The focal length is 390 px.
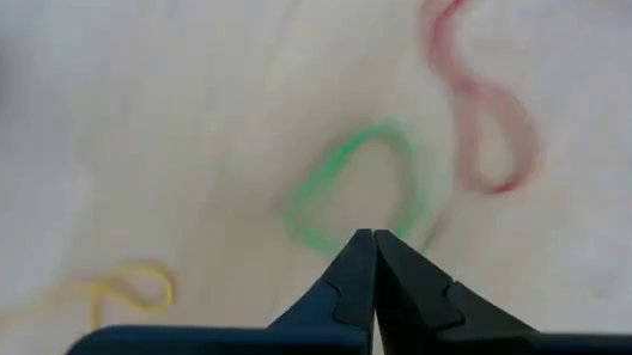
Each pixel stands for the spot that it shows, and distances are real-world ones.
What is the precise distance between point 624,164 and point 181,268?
0.685ft

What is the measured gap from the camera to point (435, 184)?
0.570ft

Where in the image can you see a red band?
(482, 117)

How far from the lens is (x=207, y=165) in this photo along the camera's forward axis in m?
0.170

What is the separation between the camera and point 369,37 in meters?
0.168

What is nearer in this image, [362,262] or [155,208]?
[362,262]

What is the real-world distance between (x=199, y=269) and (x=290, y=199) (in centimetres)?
5.2

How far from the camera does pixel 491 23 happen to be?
169 millimetres

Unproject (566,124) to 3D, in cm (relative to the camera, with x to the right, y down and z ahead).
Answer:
(11.5, -2.4, 17.3)

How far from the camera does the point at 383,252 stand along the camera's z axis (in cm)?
8.7

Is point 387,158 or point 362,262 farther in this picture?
point 387,158

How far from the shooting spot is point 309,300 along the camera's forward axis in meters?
0.066

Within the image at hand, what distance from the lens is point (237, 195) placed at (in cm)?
17.2

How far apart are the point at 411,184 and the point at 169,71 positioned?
116 mm

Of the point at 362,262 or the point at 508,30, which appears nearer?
the point at 362,262

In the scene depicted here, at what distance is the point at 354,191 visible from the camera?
0.173 meters

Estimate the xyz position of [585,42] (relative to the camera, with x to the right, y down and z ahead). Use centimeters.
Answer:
(12.1, -6.1, 17.1)

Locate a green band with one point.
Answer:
(351, 188)

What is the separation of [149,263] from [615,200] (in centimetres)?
21.7
